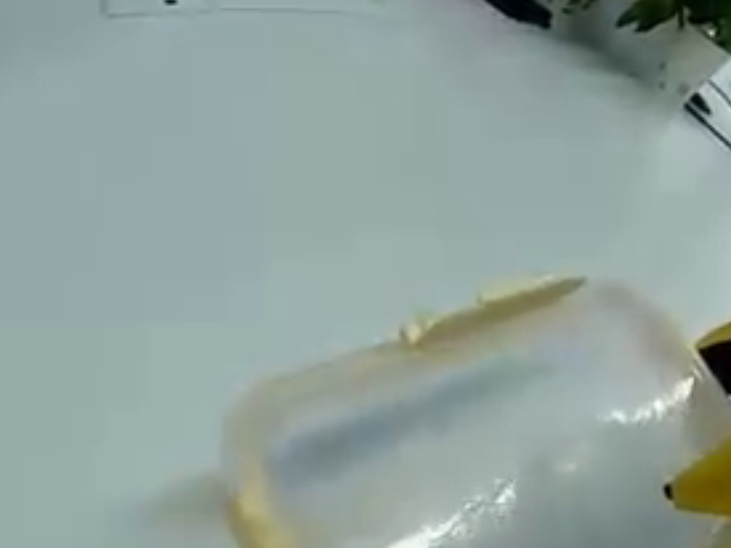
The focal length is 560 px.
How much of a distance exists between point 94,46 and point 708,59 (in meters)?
0.67

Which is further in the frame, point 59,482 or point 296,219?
point 296,219

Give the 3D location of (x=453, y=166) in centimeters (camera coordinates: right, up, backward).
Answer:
(5.4, 6.9, -35.1)

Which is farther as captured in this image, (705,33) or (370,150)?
(705,33)

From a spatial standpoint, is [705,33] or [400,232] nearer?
[400,232]

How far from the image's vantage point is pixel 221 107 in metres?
0.32

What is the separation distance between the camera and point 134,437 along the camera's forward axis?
0.588 ft

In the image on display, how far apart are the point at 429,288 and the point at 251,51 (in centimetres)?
22.3

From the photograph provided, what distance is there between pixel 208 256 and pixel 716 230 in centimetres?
44.1

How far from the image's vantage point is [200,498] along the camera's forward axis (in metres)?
0.17

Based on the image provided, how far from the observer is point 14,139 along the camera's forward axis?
0.833 feet

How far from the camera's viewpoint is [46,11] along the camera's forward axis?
34.6 centimetres

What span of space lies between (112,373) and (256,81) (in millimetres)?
224

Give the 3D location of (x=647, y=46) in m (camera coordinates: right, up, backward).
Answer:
(0.349, 0.305, -0.617)

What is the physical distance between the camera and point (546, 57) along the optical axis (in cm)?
56.5

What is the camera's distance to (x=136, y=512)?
16.3 centimetres

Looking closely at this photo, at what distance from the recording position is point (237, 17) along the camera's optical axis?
405mm

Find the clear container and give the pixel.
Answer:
[471, 501]
